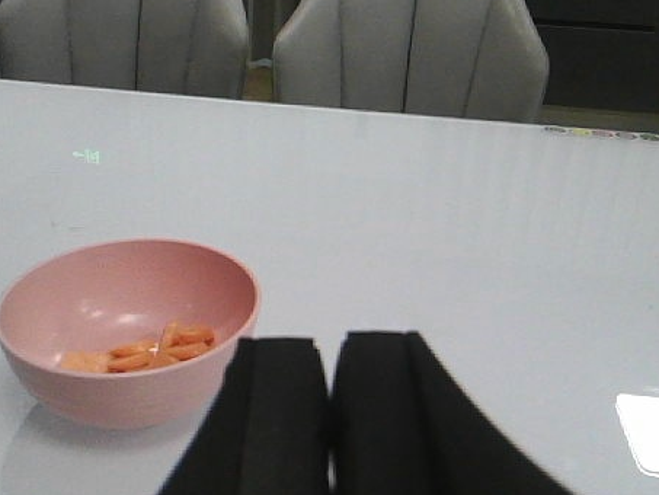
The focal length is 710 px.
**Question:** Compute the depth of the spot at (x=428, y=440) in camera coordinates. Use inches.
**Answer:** approximately 3.6 in

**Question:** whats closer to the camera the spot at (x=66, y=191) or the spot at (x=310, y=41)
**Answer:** the spot at (x=66, y=191)

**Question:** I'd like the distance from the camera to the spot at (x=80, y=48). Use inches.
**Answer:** approximately 53.3 in

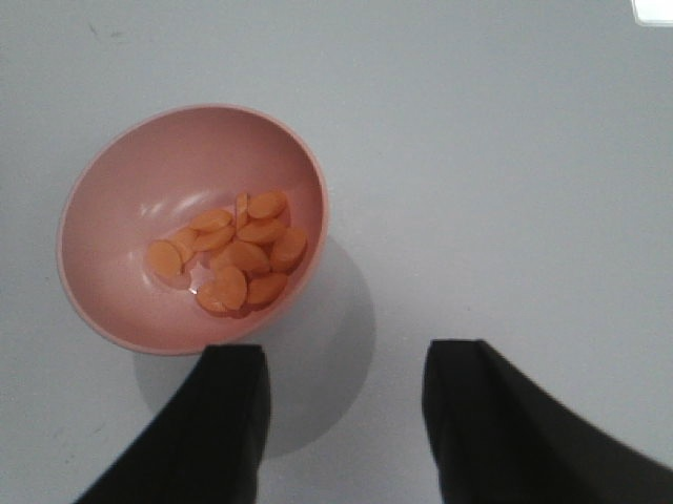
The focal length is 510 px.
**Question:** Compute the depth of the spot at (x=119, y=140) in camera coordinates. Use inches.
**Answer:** approximately 11.0 in

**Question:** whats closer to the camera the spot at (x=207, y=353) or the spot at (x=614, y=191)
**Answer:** the spot at (x=207, y=353)

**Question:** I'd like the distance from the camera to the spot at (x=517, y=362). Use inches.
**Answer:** approximately 10.5 in

